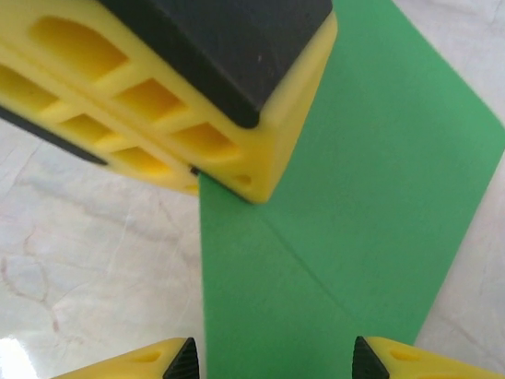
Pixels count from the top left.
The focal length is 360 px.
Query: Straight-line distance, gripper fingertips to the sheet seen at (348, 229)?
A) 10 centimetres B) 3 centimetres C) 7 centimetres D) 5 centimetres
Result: D
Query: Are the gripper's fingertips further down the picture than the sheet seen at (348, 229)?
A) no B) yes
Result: B
